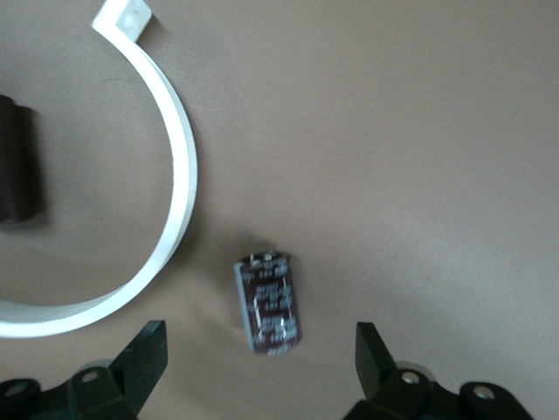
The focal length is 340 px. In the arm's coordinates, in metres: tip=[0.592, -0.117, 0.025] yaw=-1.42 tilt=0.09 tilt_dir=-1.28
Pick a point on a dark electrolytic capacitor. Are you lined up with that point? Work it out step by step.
Dark electrolytic capacitor: pixel (269, 302)
Going straight down, the gripper lands at: (260, 337)
Offset right in the picture ≈ 0.005 m
Offset up in the picture ≈ 0.017 m
Picture right, in the arm's axes = (cos(yaw), sin(yaw)) = (cos(-1.42), sin(-1.42)) = (0.150, -0.989)
Picture up, in the arm's axes = (-sin(yaw), cos(yaw)) = (0.989, 0.150)
Move = offset right * picture right + offset up * picture up = 0.005 * (0.150, -0.989) + 0.017 * (0.989, 0.150) = (0.018, -0.002) m
Target = tip + move = (0.592, -0.117) + (0.018, -0.002) = (0.610, -0.119) m
Distance to move = sqrt(0.018^2 + (-0.002)^2) = 0.018 m
Lined up (within 0.02 m)? 0.018 < 0.02, so yes
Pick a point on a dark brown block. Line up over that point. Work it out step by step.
Dark brown block: pixel (17, 167)
Going straight down, the gripper lands at: (260, 337)
Offset right in the picture ≈ -0.121 m
Offset up in the picture ≈ 0.086 m
Picture right, in the arm's axes = (cos(yaw), sin(yaw)) = (cos(-1.42), sin(-1.42)) = (0.150, -0.989)
Picture up, in the arm's axes = (-sin(yaw), cos(yaw)) = (0.989, 0.150)
Move = offset right * picture right + offset up * picture up = -0.121 * (0.150, -0.989) + 0.086 * (0.989, 0.150) = (0.067, 0.133) m
Target = tip + move = (0.592, -0.117) + (0.067, 0.133) = (0.659, 0.016) m
Distance to move = sqrt(0.067^2 + 0.133^2) = 0.149 m
Lined up before moving (within 0.02 m)? 0.149 >= 0.02, so no
